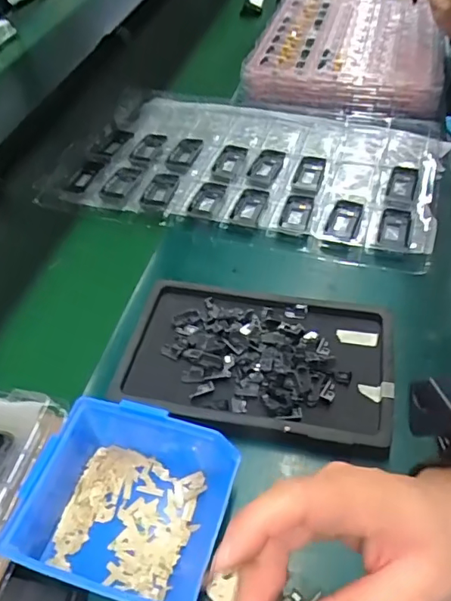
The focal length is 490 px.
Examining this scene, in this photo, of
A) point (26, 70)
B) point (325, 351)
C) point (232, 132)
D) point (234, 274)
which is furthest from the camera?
point (26, 70)

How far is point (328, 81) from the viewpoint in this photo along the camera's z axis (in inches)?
31.30

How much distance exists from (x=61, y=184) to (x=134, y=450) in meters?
0.39

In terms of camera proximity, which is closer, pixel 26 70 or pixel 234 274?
pixel 234 274

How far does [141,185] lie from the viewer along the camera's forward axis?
0.68 m

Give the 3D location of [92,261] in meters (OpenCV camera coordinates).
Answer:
(-0.167, -0.048, 0.625)

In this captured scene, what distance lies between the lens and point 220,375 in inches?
17.59

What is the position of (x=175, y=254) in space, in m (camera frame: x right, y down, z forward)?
(-0.061, -0.056, 0.607)

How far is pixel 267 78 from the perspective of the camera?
79.4cm

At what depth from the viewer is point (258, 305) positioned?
0.51m

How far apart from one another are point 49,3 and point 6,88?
25.1 cm

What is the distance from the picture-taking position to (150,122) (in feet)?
2.60

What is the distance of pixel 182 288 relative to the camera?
525 millimetres

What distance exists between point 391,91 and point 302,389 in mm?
571

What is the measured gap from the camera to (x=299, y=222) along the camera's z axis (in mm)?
628

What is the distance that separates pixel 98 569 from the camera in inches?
13.85

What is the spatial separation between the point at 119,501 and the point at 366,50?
0.83m

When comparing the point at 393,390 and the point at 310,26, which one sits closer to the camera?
the point at 393,390

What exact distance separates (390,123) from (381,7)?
0.36 m

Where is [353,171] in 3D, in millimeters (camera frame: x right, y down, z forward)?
(180, -180, 697)

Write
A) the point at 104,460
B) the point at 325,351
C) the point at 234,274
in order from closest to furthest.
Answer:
the point at 104,460 → the point at 325,351 → the point at 234,274

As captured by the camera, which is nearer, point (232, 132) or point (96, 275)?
point (96, 275)

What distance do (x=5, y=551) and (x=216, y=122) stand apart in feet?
2.13
